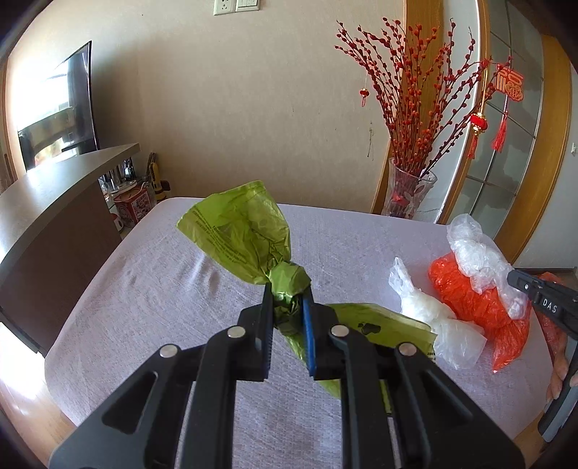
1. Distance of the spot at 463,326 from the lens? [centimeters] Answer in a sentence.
The distance between the lens and the spot at 463,326 is 15.2 cm.
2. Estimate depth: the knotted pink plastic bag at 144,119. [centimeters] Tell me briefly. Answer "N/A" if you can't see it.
N/A
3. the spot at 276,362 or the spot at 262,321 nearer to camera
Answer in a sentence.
Between the spot at 276,362 and the spot at 262,321, the one that comes first in depth is the spot at 262,321.
